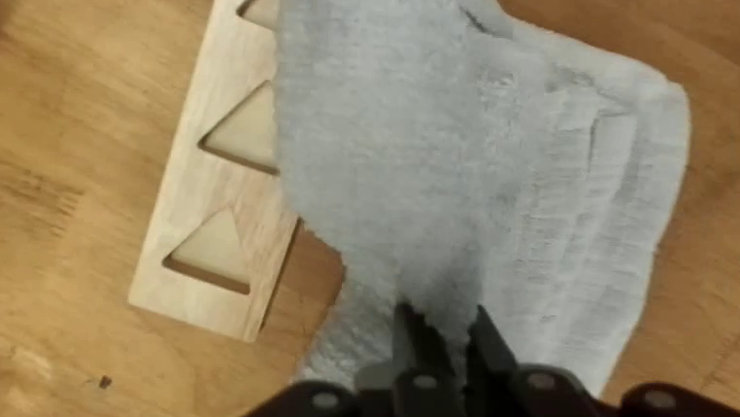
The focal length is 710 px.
**If I'm looking through this camera, how far away is the white towel located at column 408, row 114? (Unit: mm) No need to be exact. Digits only.**
159

**what depth is the point at column 549, row 249 at
(Unit: mm) No need to be exact. Digits only.**
208

**If you stretched a string from the point at column 549, row 249 straight to the white towel located at column 408, row 114, how long would it be? (Unit: mm) No need to be exact. Digits only.**
72

**Give an estimate of the distance between the point at column 94, row 169 and the point at column 739, row 205. (Unit: mm) No need to be exact. Digits only.**
254

**How far is the point at column 94, row 169 from me, looking through this camera? (Unit: mm) No need to be exact. Digits only.**
274

**Depth estimate for the point at column 739, row 205, please. (Unit: mm) No need to be exact. Digits only.**
293

